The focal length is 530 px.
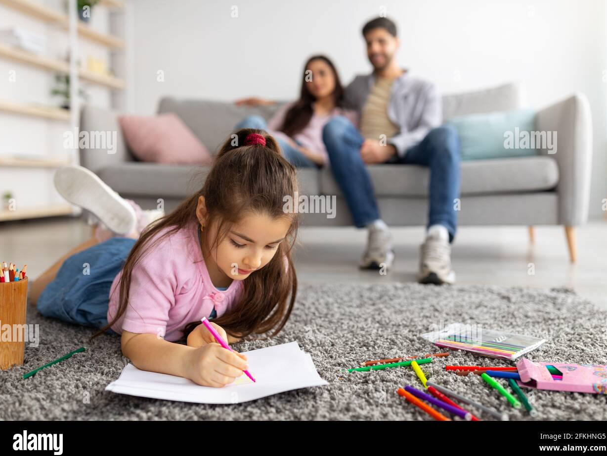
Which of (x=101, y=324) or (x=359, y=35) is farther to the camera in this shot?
(x=359, y=35)

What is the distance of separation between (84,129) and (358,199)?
4.12 feet

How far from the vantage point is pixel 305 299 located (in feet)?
4.45

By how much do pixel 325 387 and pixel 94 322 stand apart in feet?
1.74

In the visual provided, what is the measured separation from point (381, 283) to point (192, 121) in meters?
1.60

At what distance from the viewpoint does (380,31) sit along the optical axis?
2.22 metres

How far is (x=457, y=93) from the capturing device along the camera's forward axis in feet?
8.82

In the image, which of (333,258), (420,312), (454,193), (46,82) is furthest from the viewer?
(46,82)

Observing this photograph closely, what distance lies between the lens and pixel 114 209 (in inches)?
47.1

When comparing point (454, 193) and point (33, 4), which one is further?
point (33, 4)

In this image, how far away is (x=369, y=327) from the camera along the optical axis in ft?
3.56

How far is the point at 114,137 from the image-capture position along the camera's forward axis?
2.42 meters

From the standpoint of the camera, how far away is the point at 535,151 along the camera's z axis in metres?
2.17

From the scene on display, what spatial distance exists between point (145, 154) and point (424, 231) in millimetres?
1739

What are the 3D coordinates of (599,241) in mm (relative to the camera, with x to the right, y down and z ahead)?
(1455, 68, 2605)

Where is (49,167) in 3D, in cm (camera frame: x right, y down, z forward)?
(-181, -43, 383)

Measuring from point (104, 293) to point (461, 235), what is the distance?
2.39 metres

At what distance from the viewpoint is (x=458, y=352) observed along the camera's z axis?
91 cm

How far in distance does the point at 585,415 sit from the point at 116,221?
981 mm

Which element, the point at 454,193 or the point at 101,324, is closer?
the point at 101,324

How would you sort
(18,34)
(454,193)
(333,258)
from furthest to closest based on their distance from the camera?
(18,34) > (333,258) > (454,193)

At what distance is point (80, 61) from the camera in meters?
3.89

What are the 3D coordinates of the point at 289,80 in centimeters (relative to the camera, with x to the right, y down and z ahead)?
(-10, -113, 410)
